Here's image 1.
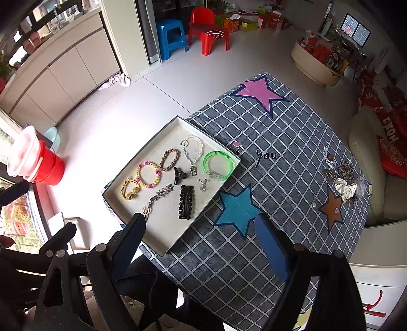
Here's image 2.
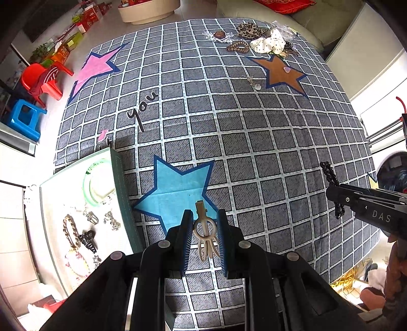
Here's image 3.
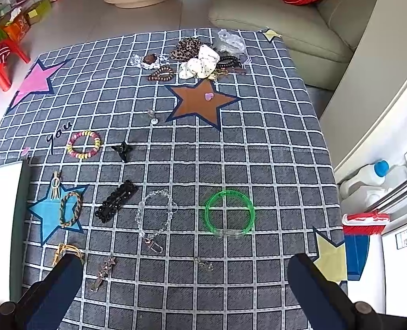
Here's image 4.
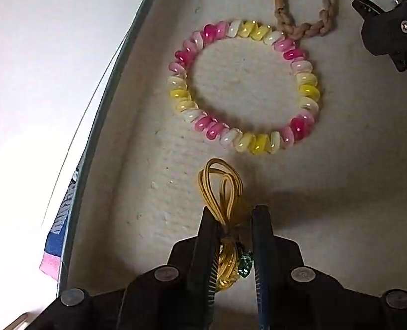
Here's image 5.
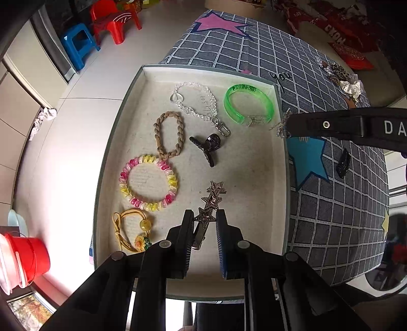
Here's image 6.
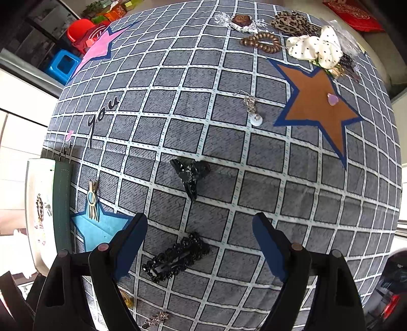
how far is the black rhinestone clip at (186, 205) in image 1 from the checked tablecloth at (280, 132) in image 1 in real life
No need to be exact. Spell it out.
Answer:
three hundred fifty-five millimetres
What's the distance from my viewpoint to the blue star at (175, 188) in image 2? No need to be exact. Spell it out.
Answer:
two hundred fourteen millimetres
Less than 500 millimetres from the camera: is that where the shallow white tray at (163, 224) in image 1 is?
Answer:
yep
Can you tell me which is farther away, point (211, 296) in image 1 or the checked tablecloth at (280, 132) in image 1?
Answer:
the checked tablecloth at (280, 132) in image 1
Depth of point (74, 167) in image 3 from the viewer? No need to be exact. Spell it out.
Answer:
three hundred ninety-nine millimetres
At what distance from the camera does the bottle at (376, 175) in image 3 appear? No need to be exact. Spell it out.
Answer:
seven hundred seventy-three millimetres
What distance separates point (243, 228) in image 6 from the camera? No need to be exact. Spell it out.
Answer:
one hundred thirty-seven millimetres
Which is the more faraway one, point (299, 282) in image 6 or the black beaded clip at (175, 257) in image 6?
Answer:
the black beaded clip at (175, 257) in image 6
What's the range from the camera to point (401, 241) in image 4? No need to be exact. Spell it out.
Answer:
one hundred twenty-four millimetres
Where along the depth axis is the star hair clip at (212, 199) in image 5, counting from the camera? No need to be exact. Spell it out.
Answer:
one hundred thirty millimetres
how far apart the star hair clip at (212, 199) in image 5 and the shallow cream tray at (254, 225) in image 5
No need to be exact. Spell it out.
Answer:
eighty-two millimetres
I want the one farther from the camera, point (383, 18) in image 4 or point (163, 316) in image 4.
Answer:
point (383, 18) in image 4
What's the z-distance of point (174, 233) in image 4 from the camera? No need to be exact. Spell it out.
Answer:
one hundred thirty-six millimetres
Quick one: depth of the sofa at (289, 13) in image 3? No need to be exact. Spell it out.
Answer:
eight hundred sixty-seven millimetres
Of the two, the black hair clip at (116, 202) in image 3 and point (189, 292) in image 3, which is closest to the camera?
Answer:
point (189, 292) in image 3
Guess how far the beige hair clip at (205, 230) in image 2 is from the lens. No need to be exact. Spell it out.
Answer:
one hundred twenty-five millimetres
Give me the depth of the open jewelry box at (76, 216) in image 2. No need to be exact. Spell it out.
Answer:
one hundred ninety-five millimetres
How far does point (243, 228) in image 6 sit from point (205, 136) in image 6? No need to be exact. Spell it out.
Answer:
ninety-seven millimetres
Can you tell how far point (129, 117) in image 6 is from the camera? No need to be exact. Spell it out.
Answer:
one hundred seventy-five millimetres
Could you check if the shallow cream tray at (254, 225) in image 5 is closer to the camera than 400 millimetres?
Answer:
yep
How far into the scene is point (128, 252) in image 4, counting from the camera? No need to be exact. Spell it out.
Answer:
one hundred thirty-eight millimetres
